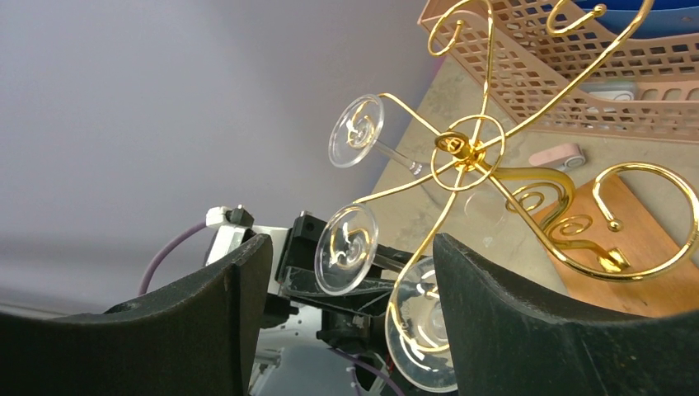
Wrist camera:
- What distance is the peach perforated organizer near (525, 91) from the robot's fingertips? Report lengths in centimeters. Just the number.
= 43.5
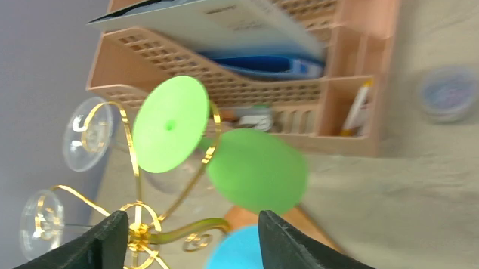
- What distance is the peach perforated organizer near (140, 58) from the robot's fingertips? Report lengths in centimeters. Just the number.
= 41.8
